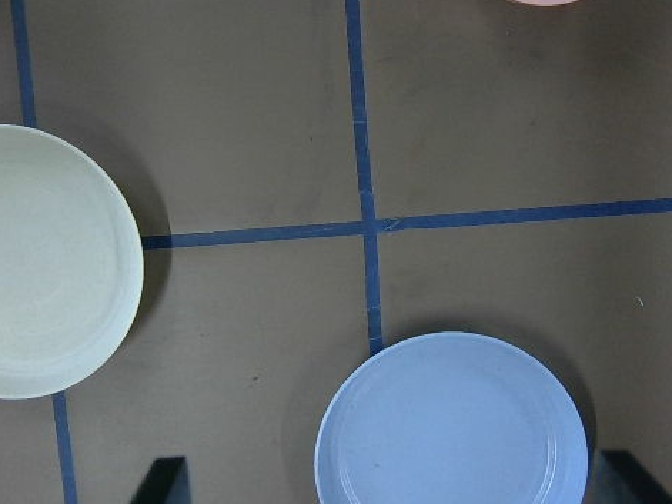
What depth would a depth sensor at the camera report for the cream plate at (9, 259)? In centimetres, please. Just the number.
50.2
What depth does the camera see the spot at pixel (554, 209) at? In centimetres, please. Just the number.
48.9
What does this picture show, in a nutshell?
It shows a light blue plate and an off-white plate on a brownish-grey surface divided by blue tape, with a bit of a pink object at the top edge.
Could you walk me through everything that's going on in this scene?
A pale blue plate and an off-white plate sit on a brownish-grey surface marked with crossing lines of blue tape. A sliver of something pink with a rounded edge peeks in at the top, and dark gripper tips show at the bottom.
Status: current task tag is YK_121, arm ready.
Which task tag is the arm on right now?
The current task tag is YK_121.
